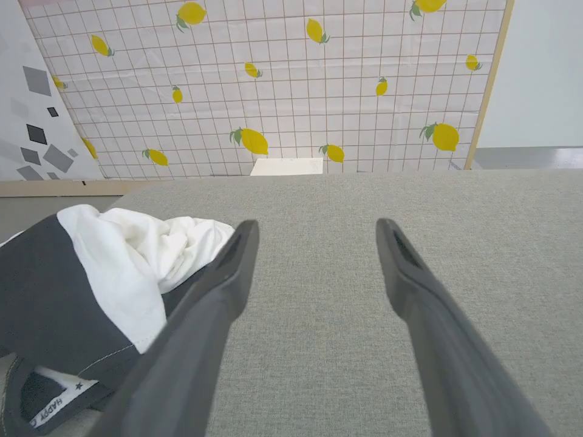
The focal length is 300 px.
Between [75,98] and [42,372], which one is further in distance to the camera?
[75,98]

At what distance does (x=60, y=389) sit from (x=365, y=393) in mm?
211

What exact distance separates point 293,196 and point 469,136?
696 mm

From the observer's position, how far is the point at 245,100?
0.839 metres

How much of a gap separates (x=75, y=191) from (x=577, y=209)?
135.9 centimetres

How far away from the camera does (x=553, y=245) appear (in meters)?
0.283

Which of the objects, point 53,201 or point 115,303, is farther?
point 53,201

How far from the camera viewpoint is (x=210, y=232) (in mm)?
294

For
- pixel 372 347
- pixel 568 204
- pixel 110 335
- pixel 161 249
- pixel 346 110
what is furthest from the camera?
pixel 346 110

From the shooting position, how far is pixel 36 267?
23.3cm

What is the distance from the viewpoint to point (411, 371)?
0.687 ft

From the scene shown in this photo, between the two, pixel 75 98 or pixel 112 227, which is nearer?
pixel 112 227

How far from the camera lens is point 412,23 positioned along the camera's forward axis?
0.678 m

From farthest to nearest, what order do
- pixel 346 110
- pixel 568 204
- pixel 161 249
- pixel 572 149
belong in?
pixel 572 149
pixel 346 110
pixel 568 204
pixel 161 249

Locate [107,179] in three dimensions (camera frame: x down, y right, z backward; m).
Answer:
(-0.135, -0.641, -1.057)

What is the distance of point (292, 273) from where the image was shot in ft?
0.958

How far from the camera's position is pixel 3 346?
0.669 ft

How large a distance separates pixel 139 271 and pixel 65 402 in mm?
98

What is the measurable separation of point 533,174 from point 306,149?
614mm

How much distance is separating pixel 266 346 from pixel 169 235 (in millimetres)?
129

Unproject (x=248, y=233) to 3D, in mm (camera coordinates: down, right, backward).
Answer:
(5, -15, -104)

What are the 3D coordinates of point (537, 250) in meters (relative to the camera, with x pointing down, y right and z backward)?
(0.032, 0.240, -0.280)

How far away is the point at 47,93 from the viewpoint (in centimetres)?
87.1
